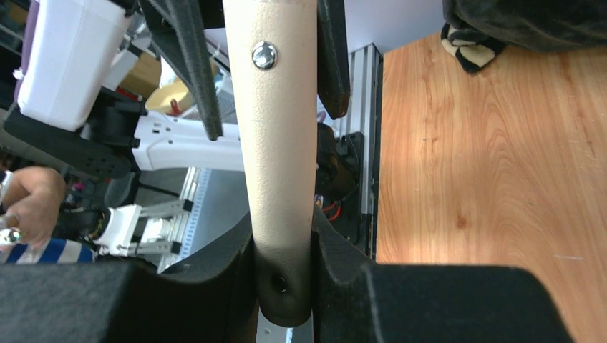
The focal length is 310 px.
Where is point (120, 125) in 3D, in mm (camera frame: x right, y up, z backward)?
(-214, 53, -363)

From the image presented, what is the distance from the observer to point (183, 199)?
0.84m

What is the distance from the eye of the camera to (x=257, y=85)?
80 millimetres

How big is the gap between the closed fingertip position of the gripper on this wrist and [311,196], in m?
0.05

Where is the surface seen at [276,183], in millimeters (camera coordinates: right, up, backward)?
(-7, -4, -91)

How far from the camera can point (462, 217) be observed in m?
0.38

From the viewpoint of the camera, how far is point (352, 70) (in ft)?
2.07

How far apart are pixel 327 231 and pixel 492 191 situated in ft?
1.16

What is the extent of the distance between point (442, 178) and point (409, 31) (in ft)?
1.02

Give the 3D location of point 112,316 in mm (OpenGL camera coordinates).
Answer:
(-20, -16, -32)

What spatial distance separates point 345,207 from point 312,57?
424 mm

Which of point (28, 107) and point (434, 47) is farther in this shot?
point (434, 47)

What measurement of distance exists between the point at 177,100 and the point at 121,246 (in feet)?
1.50

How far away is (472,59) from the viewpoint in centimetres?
45.0

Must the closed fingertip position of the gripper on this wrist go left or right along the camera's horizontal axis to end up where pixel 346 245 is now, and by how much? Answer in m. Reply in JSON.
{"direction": "right", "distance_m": 0.020}

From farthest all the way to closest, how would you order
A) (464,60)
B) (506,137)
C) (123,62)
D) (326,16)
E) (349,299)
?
(123,62), (464,60), (506,137), (326,16), (349,299)

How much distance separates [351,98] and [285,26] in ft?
1.78

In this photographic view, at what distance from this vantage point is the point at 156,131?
0.37m

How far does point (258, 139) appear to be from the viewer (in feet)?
0.28

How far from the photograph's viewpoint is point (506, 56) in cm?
43.3

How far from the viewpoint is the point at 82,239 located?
0.89 metres

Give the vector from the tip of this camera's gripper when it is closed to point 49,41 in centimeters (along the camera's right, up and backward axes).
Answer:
(-19.4, 12.1, -9.3)

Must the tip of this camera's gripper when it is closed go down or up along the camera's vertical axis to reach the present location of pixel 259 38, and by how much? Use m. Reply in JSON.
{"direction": "up", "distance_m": 0.051}

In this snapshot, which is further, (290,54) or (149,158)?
(149,158)

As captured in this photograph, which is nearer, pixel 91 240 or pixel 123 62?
pixel 123 62

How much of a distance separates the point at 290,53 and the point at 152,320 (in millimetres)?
63

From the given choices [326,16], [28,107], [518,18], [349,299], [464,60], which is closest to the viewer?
[349,299]
